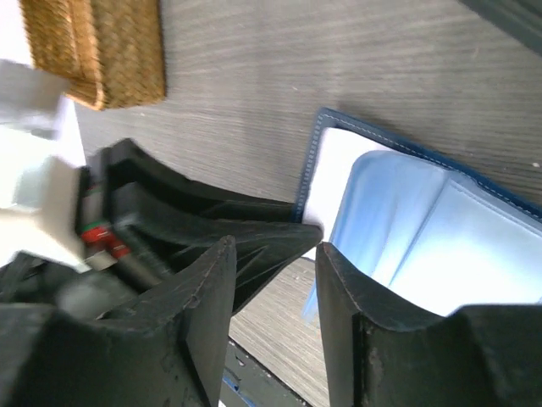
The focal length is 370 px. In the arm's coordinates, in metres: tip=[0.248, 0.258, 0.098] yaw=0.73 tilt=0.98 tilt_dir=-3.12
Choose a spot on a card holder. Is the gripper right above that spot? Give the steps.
Card holder: pixel (458, 245)
Spot straight below the gripper: (373, 211)
Error right in the picture ≈ 0.043 m
Error up in the picture ≈ -0.005 m
Picture right, in the arm's axes = (cos(yaw), sin(yaw)) = (cos(0.73), sin(0.73)) = (0.745, 0.667)
Picture up, in the arm's axes = (-sin(yaw), cos(yaw)) = (-0.667, 0.745)
Move = error right × picture right + error up × picture up = 0.043 × (0.745, 0.667) + (-0.005) × (-0.667, 0.745) = (0.035, 0.025) m
New position = tip + move = (0.248, 0.258) + (0.035, 0.025) = (0.283, 0.283) m
Length of the move = √(0.035² + 0.025²) = 0.043 m
Lined up (within 0.02 m)? 0.043 ≥ 0.02, so no
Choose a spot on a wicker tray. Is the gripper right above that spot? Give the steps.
Wicker tray: pixel (94, 37)
Spot straight below the gripper: (373, 211)
Error right in the picture ≈ -0.234 m
Error up in the picture ≈ 0.100 m
Picture right, in the arm's axes = (cos(yaw), sin(yaw)) = (cos(0.73), sin(0.73)) = (0.745, 0.667)
Picture up, in the arm's axes = (-sin(yaw), cos(yaw)) = (-0.667, 0.745)
Move = error right × picture right + error up × picture up = -0.234 × (0.745, 0.667) + 0.100 × (-0.667, 0.745) = (-0.241, -0.082) m
New position = tip + move = (0.248, 0.258) + (-0.241, -0.082) = (0.007, 0.176) m
Length of the move = √((-0.241)² + (-0.082)²) = 0.255 m
Lined up (within 0.02 m)? 0.255 ≥ 0.02, so no
